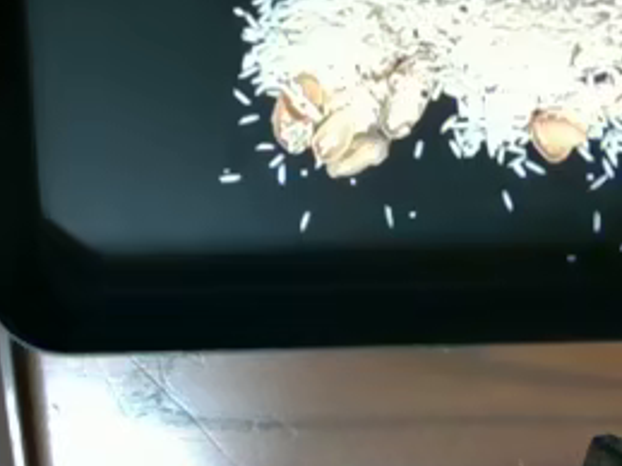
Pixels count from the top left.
How far from the camera would you say the spot at [608, 104] is? Report lengths in centimeters. 26.9 centimetres
Please compute the straight-line distance between the spot at [130, 335] and the spot at [577, 335]. Report lengths in centimeters. 13.6 centimetres
Can you measure the spot at [608, 104] to the spot at [459, 342]? Report lengths in centimeters. 9.4 centimetres
What distance is the spot at [130, 335] from the camera at? Report lengths in centimeters. 24.2 centimetres
Camera-to-spot at [80, 99] range? Report lengths in centimeters. 25.2 centimetres
How far is the spot at [459, 342] from me, looking through this camera? Report lengths in centimeters. 24.1 centimetres
What's the depth to the spot at [503, 1]? Report lengths in centimeters. 25.9 centimetres
How far off is the spot at [363, 49] from whoever took this picture? Report lengths in centimeters. 25.8 centimetres
